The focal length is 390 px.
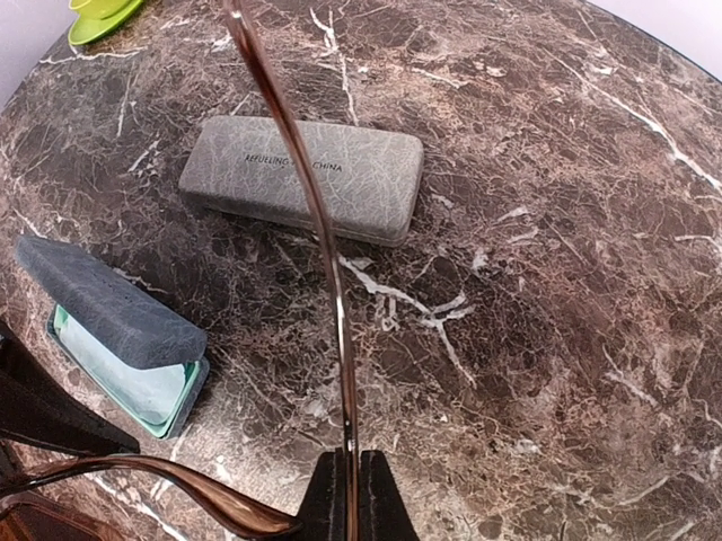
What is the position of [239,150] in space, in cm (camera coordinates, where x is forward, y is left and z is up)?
(24.5, 7.5, 8.1)

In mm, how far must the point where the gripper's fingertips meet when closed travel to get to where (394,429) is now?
133

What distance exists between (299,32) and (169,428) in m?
0.352

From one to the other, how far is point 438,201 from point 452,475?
175 mm

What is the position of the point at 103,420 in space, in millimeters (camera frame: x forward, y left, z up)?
(112, 88, -54)

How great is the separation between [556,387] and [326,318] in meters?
0.151

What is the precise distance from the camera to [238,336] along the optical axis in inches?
9.72

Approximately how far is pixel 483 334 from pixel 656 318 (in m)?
0.128

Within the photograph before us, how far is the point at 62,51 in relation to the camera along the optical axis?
16.22 inches

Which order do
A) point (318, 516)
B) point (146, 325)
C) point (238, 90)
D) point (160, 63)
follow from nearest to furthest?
point (318, 516) → point (146, 325) → point (238, 90) → point (160, 63)

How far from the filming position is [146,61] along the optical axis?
350 millimetres

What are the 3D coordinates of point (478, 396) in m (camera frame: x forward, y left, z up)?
(0.214, -0.077, -0.074)

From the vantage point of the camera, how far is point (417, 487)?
205 millimetres

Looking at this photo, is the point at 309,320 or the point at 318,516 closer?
the point at 318,516

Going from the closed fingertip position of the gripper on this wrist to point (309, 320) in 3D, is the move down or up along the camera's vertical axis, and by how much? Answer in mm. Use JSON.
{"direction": "up", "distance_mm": 21}

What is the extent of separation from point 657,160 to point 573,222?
4.23 inches

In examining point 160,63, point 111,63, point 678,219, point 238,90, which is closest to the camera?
point 678,219

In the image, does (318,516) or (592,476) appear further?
(592,476)

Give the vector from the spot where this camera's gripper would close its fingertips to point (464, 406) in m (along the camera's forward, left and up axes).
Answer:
(0.120, -0.067, -0.028)

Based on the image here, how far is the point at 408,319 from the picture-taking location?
233mm

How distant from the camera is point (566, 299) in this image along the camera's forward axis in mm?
220

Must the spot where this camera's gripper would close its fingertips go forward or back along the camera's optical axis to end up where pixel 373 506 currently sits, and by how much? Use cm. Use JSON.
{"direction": "back", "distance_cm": 2.6}

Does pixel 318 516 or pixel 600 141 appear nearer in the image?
pixel 318 516

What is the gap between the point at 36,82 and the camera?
1.324 feet

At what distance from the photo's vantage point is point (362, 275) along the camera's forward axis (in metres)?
0.245

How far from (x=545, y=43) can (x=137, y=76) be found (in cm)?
41.6

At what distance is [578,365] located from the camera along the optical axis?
0.208m
